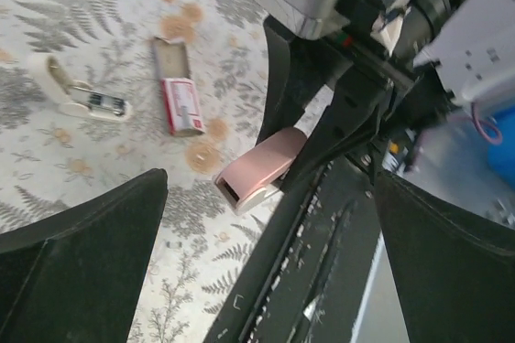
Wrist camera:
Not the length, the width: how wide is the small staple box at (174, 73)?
3.7 cm.
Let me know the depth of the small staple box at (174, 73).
43.1 cm.
